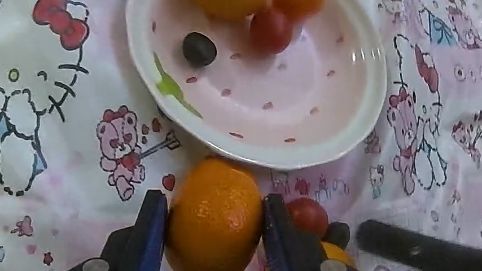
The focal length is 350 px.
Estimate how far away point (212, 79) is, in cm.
24.0
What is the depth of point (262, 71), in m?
0.25
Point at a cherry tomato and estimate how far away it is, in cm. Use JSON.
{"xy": [271, 28], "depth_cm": 24.1}
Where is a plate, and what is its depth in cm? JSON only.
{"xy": [299, 107], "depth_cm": 24.9}
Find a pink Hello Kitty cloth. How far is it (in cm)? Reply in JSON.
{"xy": [23, 140], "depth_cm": 17.5}
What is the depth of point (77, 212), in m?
0.17
